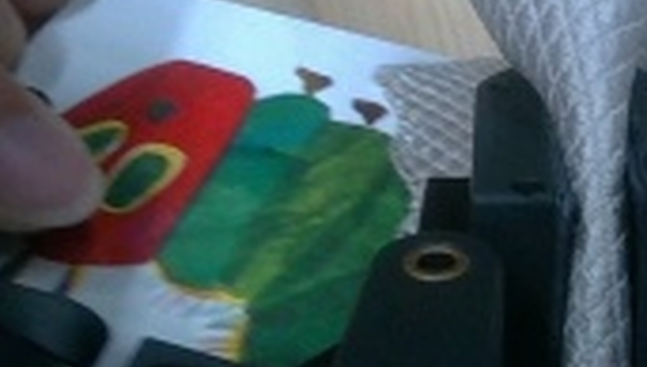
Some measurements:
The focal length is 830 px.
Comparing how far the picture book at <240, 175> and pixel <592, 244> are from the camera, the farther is the picture book at <240, 175>.
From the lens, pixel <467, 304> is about 6.7 centimeters away.
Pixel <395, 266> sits 7.3 centimeters from the camera.
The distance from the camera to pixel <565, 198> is 8.1 centimeters.
